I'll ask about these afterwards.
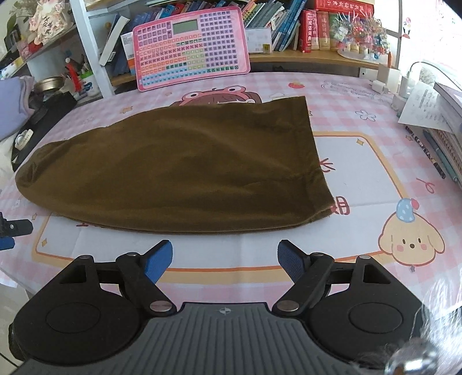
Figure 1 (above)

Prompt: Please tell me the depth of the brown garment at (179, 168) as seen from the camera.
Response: 248 millimetres

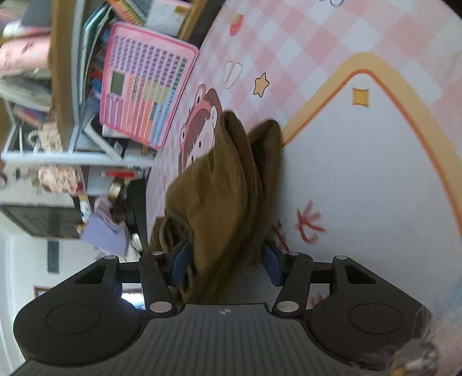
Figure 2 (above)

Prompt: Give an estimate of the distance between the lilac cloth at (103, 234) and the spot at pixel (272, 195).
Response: 854 millimetres

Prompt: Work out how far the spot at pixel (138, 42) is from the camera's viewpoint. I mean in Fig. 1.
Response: 463 millimetres

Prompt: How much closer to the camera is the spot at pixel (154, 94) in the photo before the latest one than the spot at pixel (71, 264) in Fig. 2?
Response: 1735 millimetres

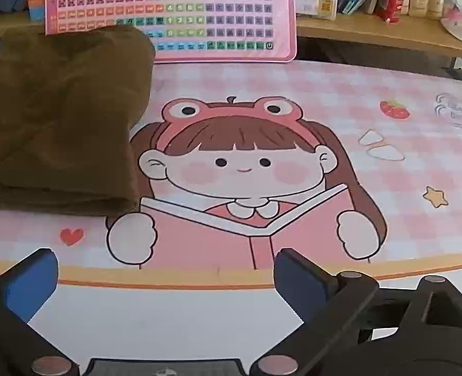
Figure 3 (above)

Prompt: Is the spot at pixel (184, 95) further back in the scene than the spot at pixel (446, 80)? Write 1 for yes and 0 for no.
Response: 0

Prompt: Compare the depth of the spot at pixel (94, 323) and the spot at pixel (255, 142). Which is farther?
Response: the spot at pixel (255, 142)

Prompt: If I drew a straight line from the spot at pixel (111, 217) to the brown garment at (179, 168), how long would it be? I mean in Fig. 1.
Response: 98 millimetres

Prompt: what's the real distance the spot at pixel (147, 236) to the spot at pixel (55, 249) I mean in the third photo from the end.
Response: 143 millimetres

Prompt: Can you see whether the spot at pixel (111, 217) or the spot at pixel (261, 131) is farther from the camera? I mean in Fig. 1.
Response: the spot at pixel (261, 131)

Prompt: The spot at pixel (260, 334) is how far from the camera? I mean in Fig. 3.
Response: 207 millimetres

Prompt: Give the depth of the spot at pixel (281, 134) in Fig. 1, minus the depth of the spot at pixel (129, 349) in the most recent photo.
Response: 73 millimetres

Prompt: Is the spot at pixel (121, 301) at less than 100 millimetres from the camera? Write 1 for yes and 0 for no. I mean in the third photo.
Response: 0

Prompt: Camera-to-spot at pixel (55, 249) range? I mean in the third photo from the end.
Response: 210 millimetres

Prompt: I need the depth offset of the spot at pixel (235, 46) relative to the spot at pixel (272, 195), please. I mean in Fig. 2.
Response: 77 millimetres

